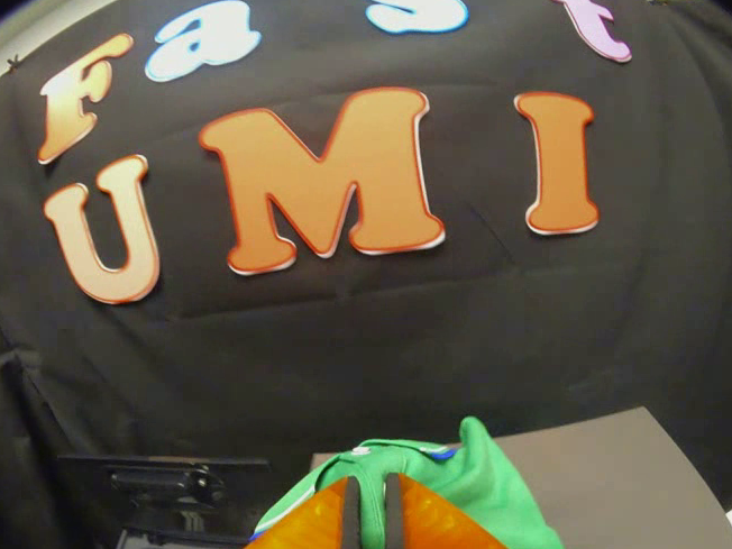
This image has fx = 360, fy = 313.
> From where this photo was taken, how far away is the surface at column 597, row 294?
Approximately 0.618 meters.
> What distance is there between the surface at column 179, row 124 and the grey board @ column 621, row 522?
My estimate is 0.987 meters.
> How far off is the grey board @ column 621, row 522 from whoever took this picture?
0.258 meters, roughly.
